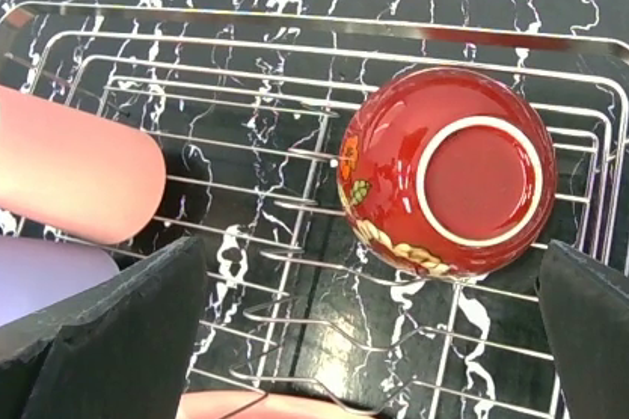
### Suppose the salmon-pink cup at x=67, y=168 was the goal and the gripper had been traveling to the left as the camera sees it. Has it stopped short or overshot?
stopped short

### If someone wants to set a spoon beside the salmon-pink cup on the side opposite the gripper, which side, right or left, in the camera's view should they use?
left

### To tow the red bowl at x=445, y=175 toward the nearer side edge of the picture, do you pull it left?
no

